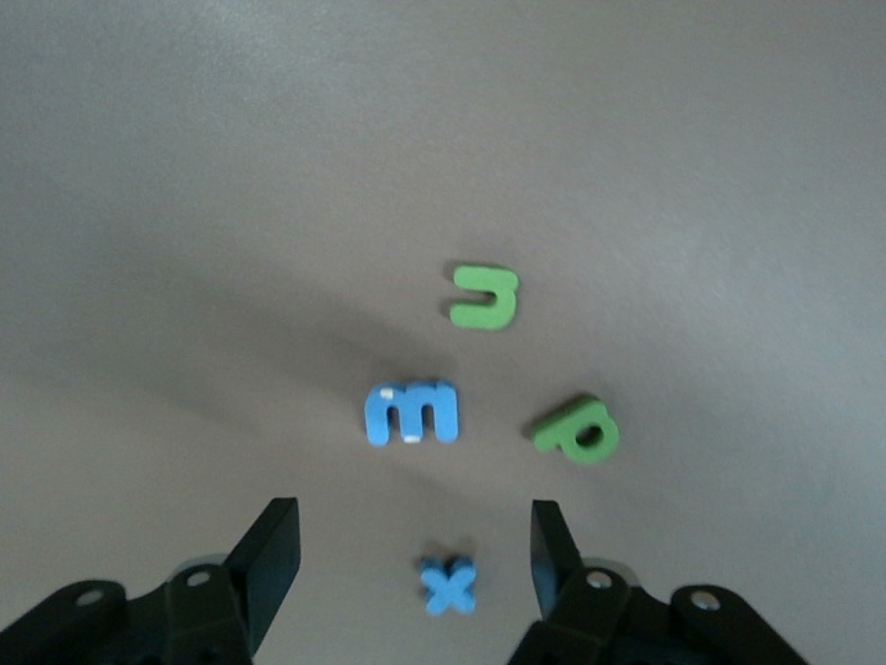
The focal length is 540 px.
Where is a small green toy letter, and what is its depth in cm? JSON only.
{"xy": [583, 428], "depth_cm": 22.4}
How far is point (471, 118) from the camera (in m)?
0.192
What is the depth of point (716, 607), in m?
0.100
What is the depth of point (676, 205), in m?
0.202
